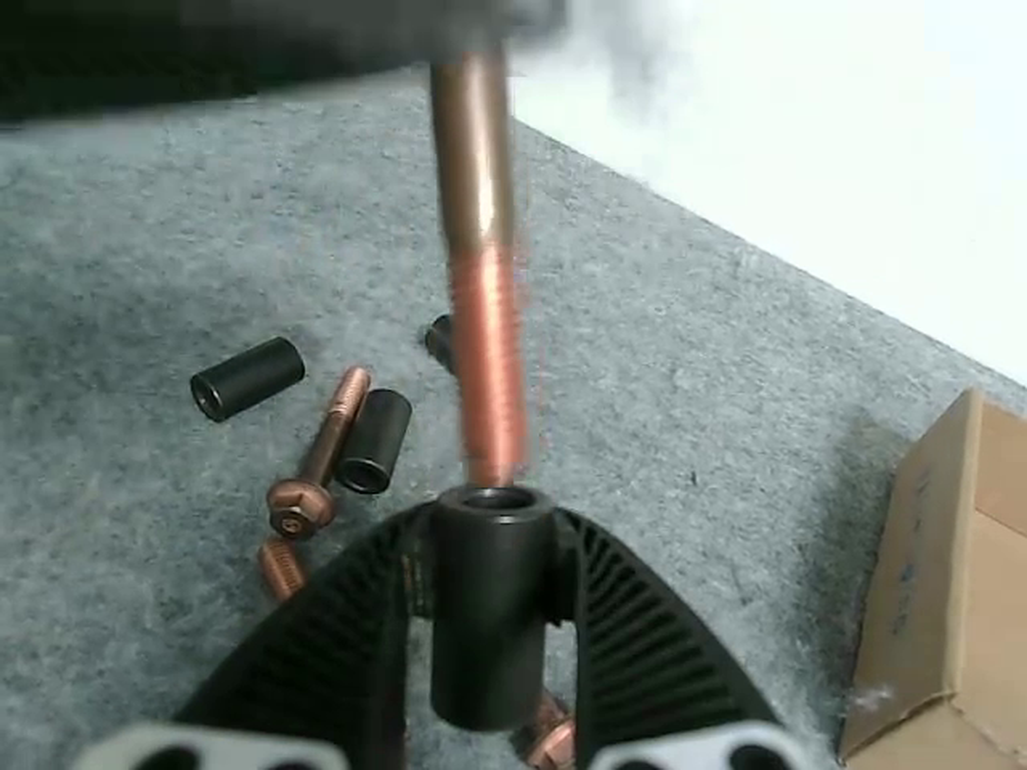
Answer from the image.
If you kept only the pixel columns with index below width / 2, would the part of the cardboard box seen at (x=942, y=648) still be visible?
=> no
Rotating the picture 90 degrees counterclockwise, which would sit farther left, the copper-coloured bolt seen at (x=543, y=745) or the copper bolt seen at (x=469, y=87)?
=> the copper bolt
